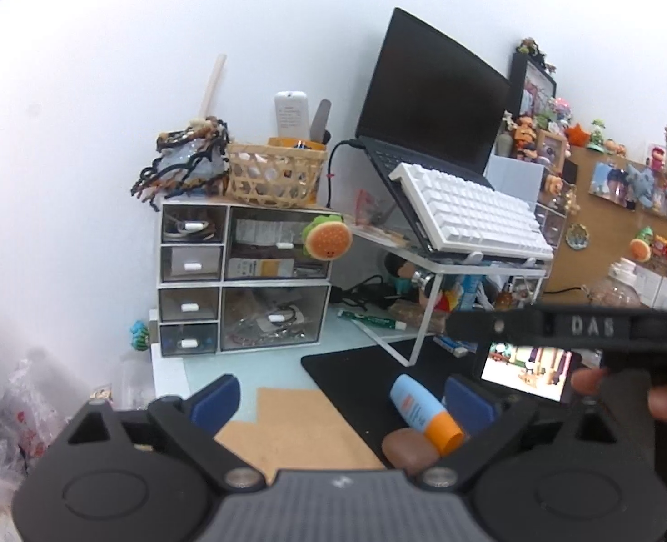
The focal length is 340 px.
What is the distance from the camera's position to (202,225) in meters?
0.332

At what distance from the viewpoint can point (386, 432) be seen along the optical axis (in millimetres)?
304

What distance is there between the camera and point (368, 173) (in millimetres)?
591

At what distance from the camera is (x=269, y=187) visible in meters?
0.341

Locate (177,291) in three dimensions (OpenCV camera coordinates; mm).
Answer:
(-173, 20, 343)

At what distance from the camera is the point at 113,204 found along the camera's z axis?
40.2 cm

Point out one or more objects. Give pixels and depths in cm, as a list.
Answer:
- woven basket (274, 178): 33.8 cm
- burger plush (329, 241): 39.0 cm
- orange cap (444, 434): 26.4 cm

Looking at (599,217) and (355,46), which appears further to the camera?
(599,217)

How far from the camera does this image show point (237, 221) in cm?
36.2

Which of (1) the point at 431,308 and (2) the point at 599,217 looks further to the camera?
(2) the point at 599,217

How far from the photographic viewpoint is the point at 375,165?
45.9 cm

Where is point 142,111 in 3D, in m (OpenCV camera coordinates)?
(-0.268, -0.231, 0.379)

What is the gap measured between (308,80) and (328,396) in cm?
46.6

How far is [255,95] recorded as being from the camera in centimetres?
45.1

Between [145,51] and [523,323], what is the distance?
53.5 cm

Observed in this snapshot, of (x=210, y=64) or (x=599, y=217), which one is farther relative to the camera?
(x=599, y=217)

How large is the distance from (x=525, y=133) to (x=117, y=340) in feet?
3.130

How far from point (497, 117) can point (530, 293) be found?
0.456 metres
